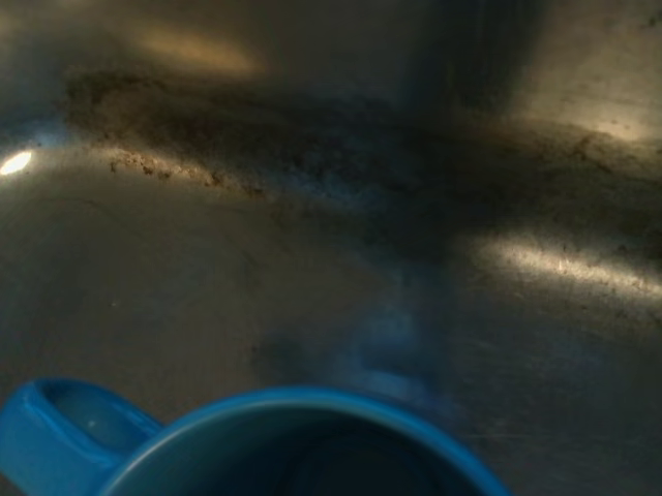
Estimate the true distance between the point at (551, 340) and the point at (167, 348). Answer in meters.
My estimate is 0.121 m.

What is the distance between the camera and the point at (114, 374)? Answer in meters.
Approximately 0.204 m.

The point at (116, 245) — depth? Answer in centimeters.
Depth: 21.1 cm.

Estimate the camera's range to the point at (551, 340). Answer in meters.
0.185 m or so.

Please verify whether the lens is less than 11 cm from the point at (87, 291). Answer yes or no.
No.

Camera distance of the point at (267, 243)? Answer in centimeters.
Roughly 20.3 cm from the viewpoint.

